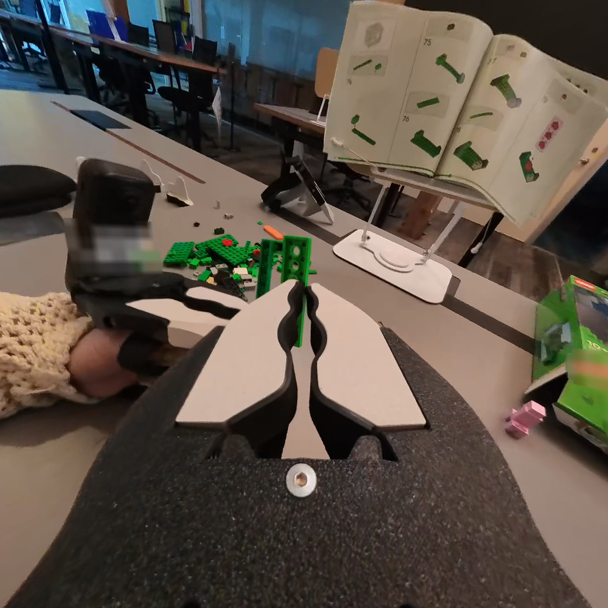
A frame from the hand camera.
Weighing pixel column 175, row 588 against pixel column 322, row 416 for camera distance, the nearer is pixel column 175, row 588.
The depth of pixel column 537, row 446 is 11.1 in.
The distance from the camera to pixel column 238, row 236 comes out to 19.0 in.
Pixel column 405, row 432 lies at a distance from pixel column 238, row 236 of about 18.6 in.
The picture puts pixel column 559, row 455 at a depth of 11.0 in.
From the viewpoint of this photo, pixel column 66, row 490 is 7.1 in away.
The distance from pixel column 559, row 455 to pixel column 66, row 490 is 18.1 in.
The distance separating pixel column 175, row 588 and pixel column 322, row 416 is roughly 1.7 in.
